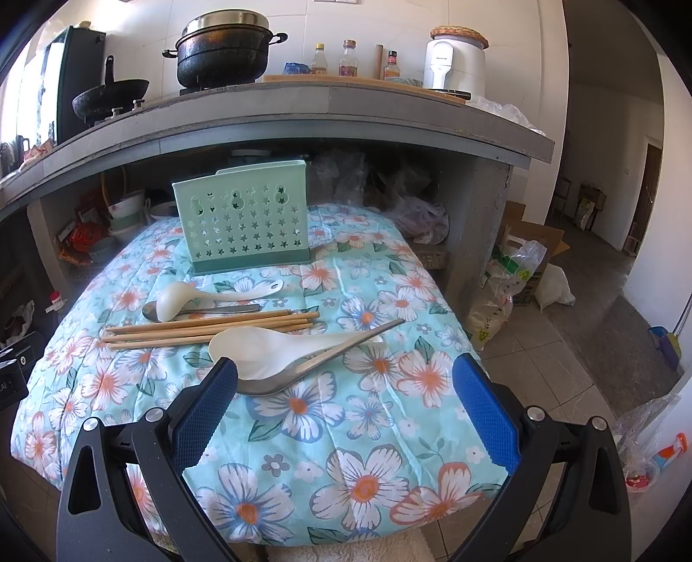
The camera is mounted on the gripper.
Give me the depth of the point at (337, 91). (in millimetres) Approx. 398 mm
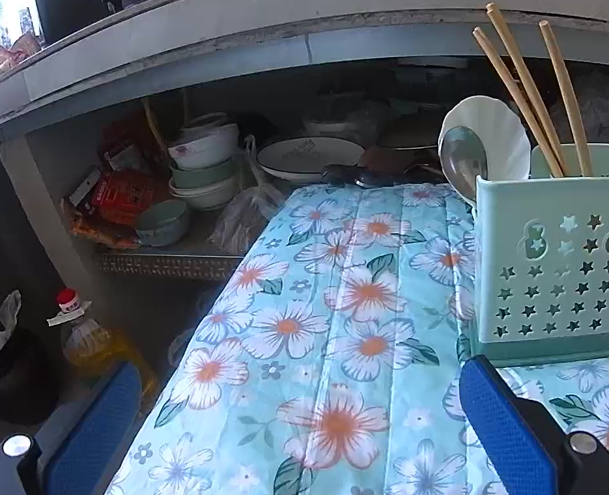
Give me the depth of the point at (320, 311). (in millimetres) Approx. 330 mm
